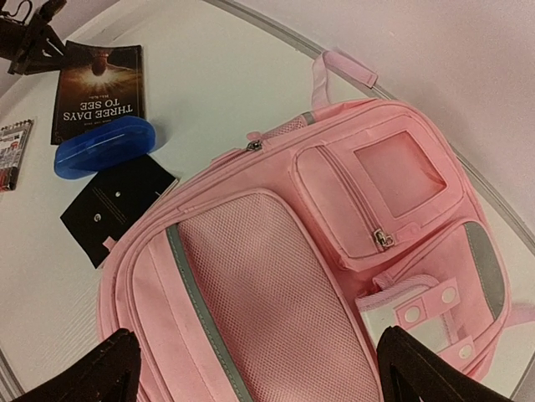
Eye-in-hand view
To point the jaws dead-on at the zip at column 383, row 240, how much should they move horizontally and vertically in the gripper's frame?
right 8.9 cm; down 2.9 cm

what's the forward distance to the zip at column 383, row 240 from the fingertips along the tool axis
approx. 10.6 cm

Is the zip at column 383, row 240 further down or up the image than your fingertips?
up

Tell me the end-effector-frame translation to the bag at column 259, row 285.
left 0.3 cm; down 5.9 cm; forward 9.6 cm

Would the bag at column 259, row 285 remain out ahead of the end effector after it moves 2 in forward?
yes

